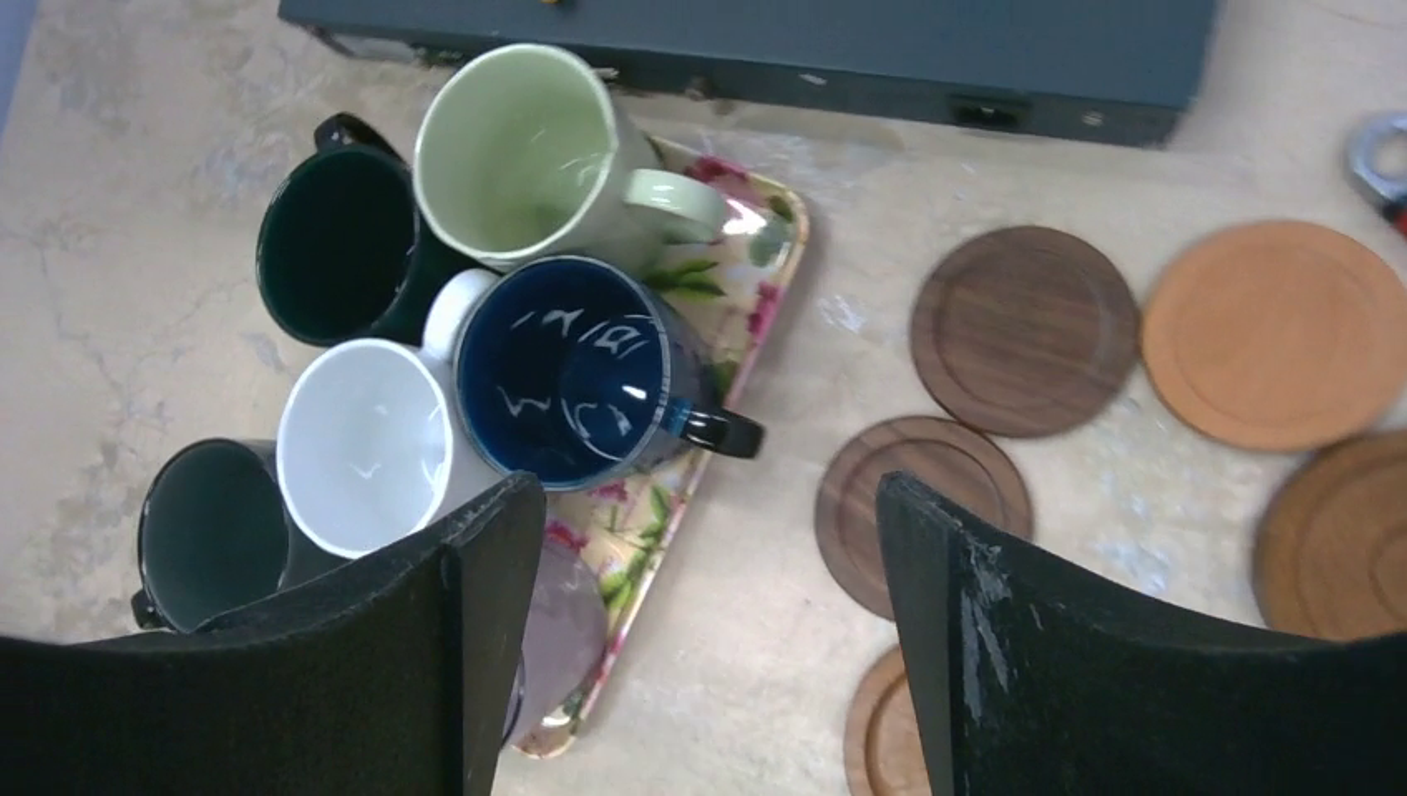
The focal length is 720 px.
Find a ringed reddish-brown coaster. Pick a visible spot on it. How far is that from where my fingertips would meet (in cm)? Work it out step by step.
Where the fingertips would meet: at (709, 483), depth: about 15.0 cm
Ringed reddish-brown coaster: at (1276, 307), depth: about 27.5 cm
Ahead = object depth - fingertip depth = 27.5 - 15.0 = 12.5 cm
Right of the fingertips: about 21.8 cm
Down from the fingertips: about -5.5 cm
Straight-line distance = sqrt(ahead^2 + right^2 + down^2) = sqrt(12.5^2 + 21.8^2 + (-5.5)^2) = 25.7 cm
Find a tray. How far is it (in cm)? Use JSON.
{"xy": [720, 281], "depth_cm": 34.4}
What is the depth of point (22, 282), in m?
0.49
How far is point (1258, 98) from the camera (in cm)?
28.7
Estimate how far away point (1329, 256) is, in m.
0.27
